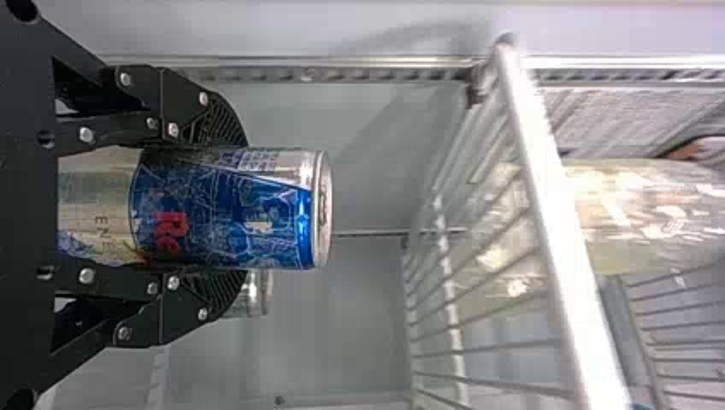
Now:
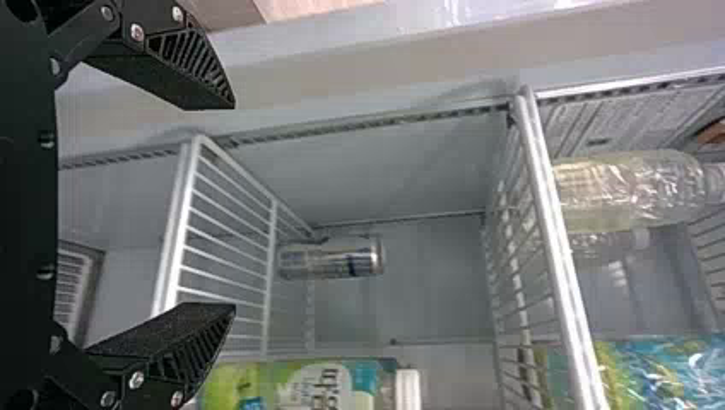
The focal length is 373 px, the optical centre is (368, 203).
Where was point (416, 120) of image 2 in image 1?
[331, 79]
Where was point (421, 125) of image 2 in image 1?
[338, 90]
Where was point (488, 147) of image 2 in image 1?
[427, 144]
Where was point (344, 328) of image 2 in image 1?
[211, 384]
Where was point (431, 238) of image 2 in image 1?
[340, 263]
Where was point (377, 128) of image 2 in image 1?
[264, 86]
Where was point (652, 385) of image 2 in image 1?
out of view
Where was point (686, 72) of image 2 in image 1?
[703, 59]
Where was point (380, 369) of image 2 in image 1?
out of view
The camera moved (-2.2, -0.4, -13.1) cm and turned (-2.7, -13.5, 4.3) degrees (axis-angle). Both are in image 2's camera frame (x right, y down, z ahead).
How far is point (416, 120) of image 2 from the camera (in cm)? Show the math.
In image 1: (331, 79)
Lens distortion: small
With the camera's turn undone = (331, 79) rotated by (2.7, 13.5, -4.3) degrees = (409, 59)
Shift in y = 59 - 120 = -61 px
Pixels from centre = 59 - 203 = -144 px
Depth = (focal length * move down - pixels from centre * move ahead) / shift = (373 * (-0.4) - (-144) * (-13.1)) / (-61) = (-149.2 - 1886.4) / (-61) = -2035.6 / (-61) = 33.4 cm
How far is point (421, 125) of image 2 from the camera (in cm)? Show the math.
In image 1: (338, 90)
Lens distortion: small
With the camera's turn undone = (338, 90) rotated by (2.7, 13.5, -4.3) degrees = (417, 69)
Shift in y = 69 - 125 = -56 px
Pixels from centre = 69 - 203 = -134 px
Depth = (focal length * move down - pixels from centre * move ahead) / shift = (373 * (-0.4) - (-134) * (-13.1)) / (-56) = (-149.2 - 1755.4) / (-56) = -1904.6 / (-56) = 34.0 cm
